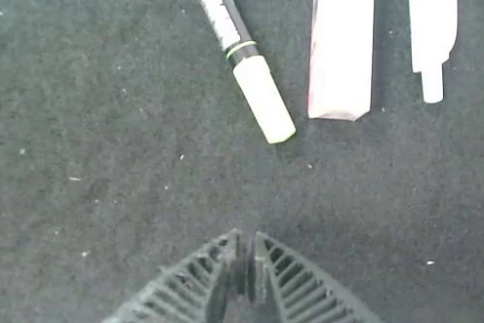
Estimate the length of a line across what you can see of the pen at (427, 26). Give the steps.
Actual size: about 1.5 cm
Opposite edges: (410, 27), (457, 25)
Apparent size = sqrt((457 - 410)^2 + (27 - 25)^2) = 47 px
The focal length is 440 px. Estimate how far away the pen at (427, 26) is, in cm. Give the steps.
Distance from the camera = focal length * actual size / apparent size = 440 * 1.5 / 47 = 14.0 cm
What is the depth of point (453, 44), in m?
0.143
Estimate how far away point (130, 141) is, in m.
0.145
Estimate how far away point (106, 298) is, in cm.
14.3
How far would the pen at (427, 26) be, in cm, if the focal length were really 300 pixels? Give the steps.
Distance from the camera = focal length * actual size / apparent size = 300 * 1.5 / 47 = 9.6 cm
